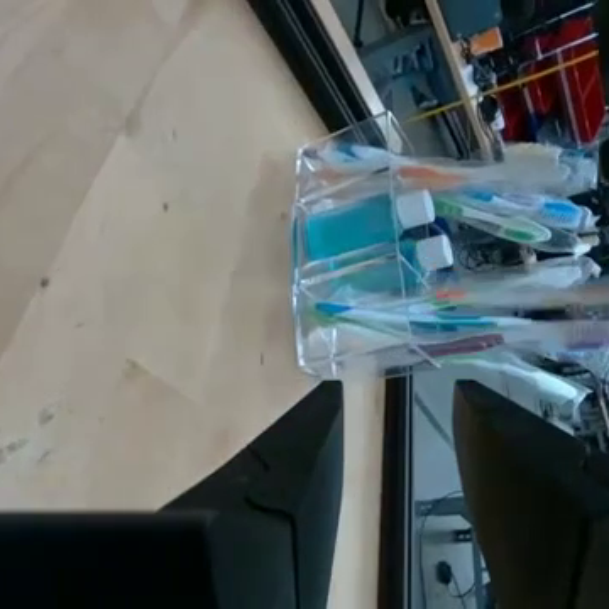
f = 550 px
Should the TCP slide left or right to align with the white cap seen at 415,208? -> Right.
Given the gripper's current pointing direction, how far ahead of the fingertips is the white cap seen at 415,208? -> 26.3 centimetres.
